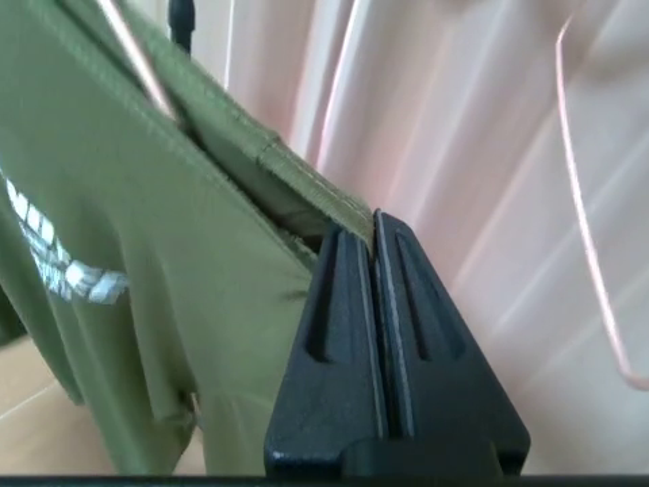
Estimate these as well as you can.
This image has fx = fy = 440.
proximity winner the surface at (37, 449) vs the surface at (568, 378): the surface at (568, 378)
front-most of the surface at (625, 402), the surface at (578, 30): the surface at (578, 30)
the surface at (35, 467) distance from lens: 84.9cm
